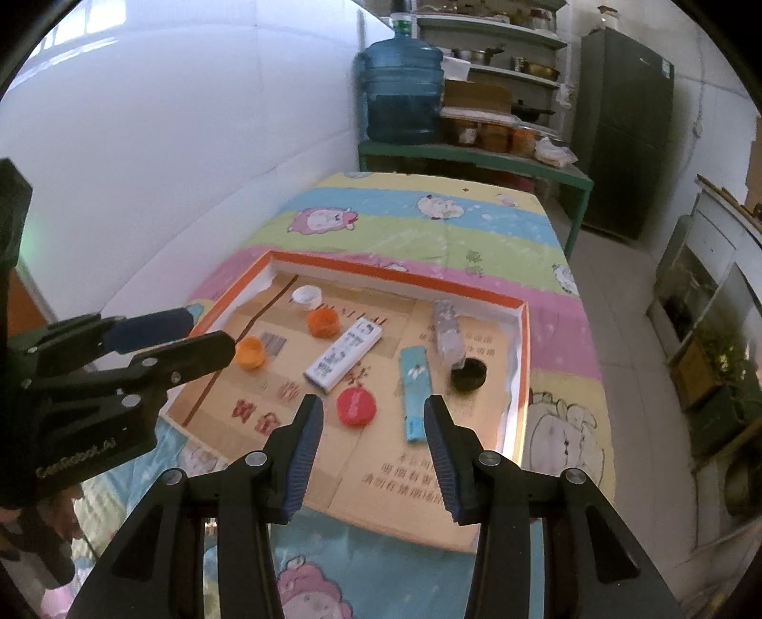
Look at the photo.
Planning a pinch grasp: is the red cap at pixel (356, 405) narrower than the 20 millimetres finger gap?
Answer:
No
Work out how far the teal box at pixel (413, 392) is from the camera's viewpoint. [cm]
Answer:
22.1 centimetres
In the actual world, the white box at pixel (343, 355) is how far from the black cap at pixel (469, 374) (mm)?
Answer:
105 millimetres
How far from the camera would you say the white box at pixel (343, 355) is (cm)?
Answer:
24.4 centimetres
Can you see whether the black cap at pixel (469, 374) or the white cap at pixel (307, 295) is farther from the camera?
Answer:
The white cap
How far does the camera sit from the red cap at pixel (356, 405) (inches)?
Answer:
8.4 inches
